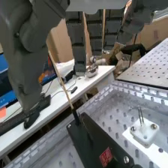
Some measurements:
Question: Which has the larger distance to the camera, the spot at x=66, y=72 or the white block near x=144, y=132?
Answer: the spot at x=66, y=72

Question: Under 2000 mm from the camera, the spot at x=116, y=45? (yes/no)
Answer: no

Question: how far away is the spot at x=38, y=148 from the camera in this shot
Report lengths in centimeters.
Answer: 29.9 cm

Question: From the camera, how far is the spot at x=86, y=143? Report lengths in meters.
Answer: 0.225 m

